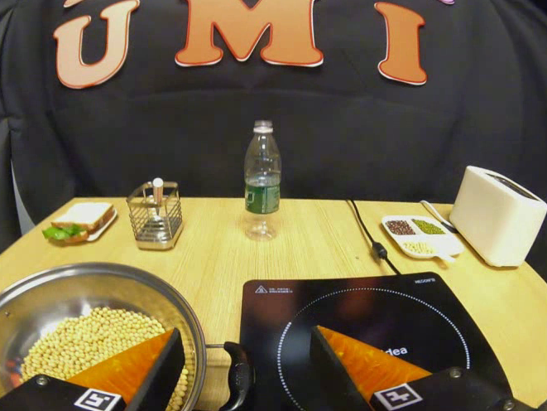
Question: The spot at (119, 282) is how far from the black induction cooktop at (365, 314)? Measure in centimeters. Number only.
Answer: 28.4

Question: Which is closer to the camera if you compare the plate at (103, 228) and the spot at (296, 382)?
Answer: spot at (296, 382)

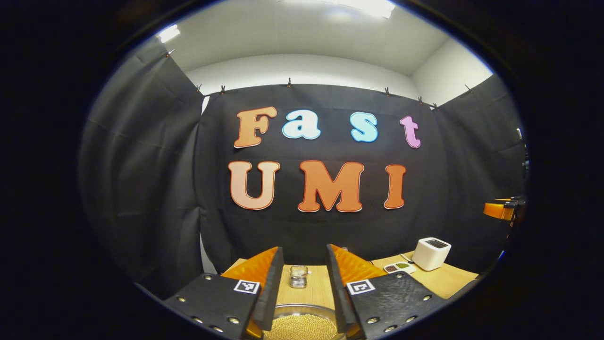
Question: The spot at (191, 116) is how far from the spot at (203, 173)? Measure in centimeters. Number only.
Answer: 43.5

